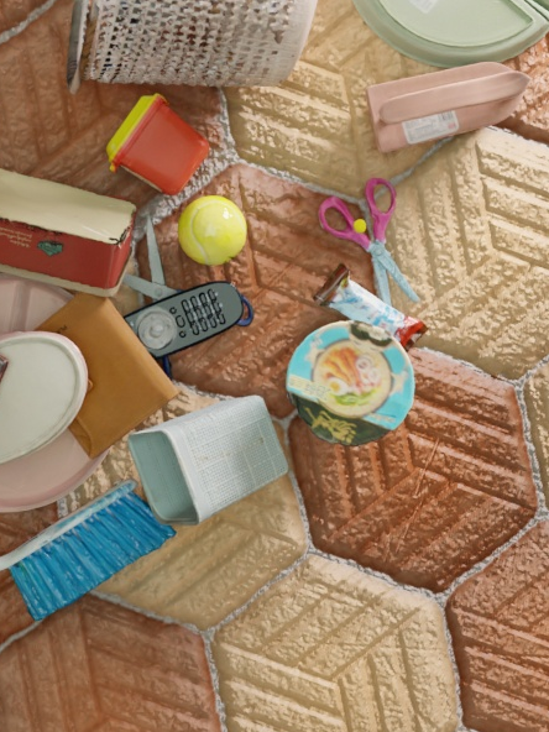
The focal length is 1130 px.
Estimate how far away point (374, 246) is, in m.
1.077
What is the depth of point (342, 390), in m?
0.981
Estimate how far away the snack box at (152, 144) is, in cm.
105.1
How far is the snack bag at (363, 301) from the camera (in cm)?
108.0
